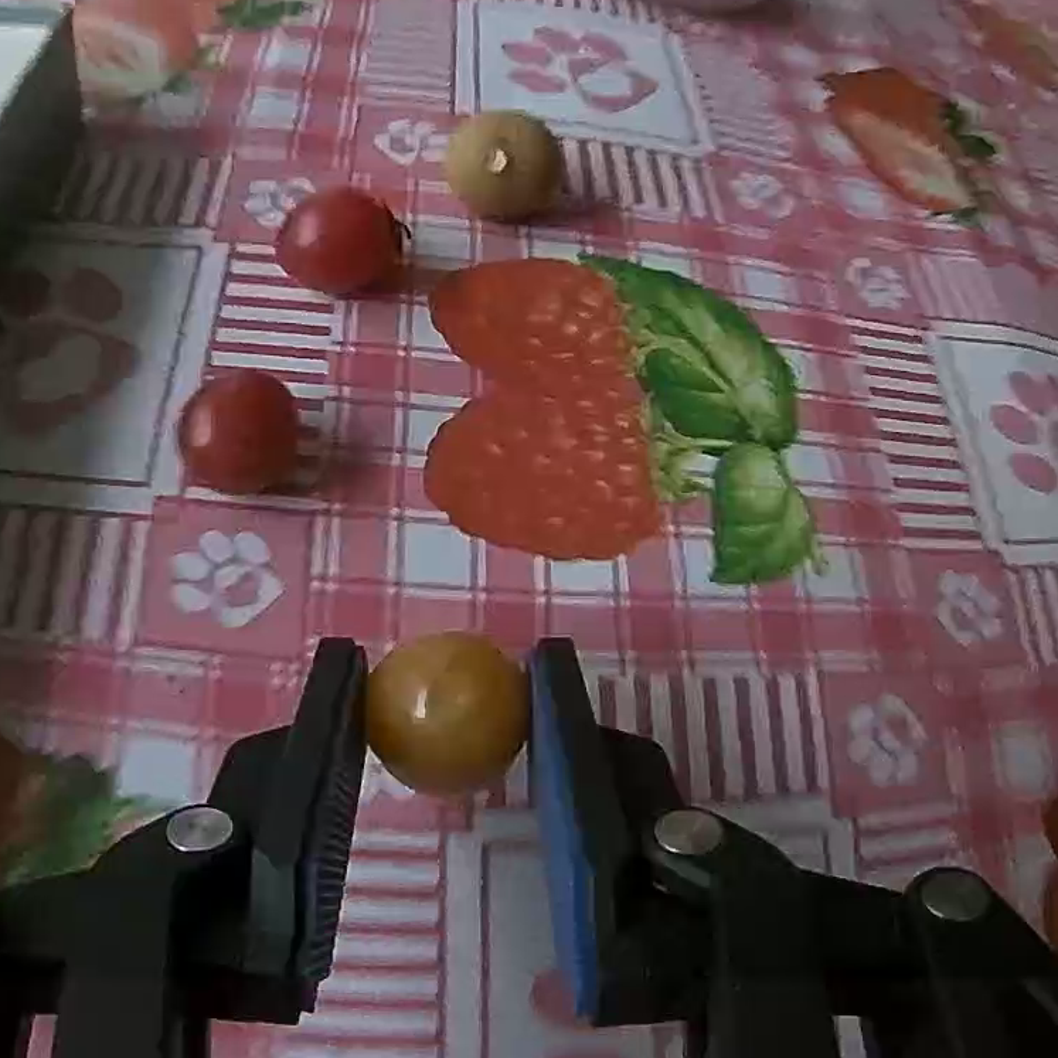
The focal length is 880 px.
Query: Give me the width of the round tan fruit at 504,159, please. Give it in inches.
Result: About 1.1 inches across.
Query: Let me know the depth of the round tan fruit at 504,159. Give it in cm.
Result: Its depth is about 19.1 centimeters.
